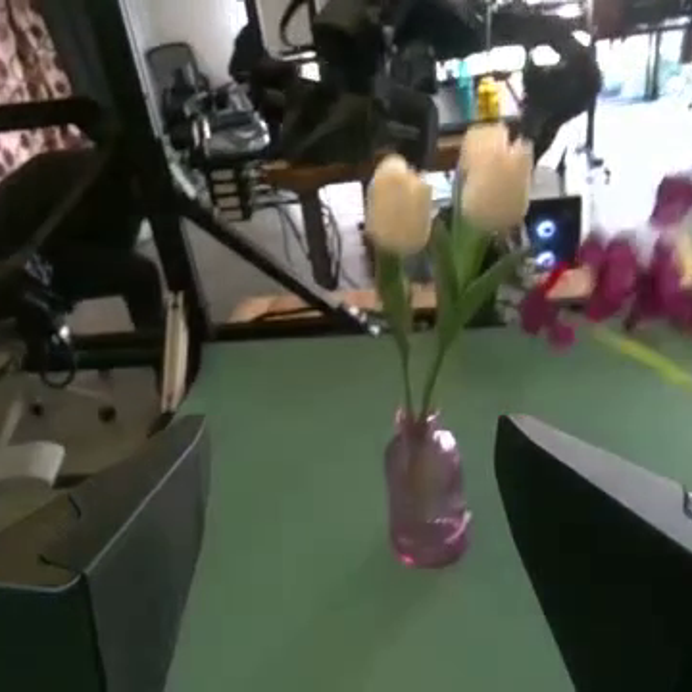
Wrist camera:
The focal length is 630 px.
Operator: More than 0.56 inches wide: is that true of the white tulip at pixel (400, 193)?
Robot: Yes.
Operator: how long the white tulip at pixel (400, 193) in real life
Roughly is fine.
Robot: 2 inches.
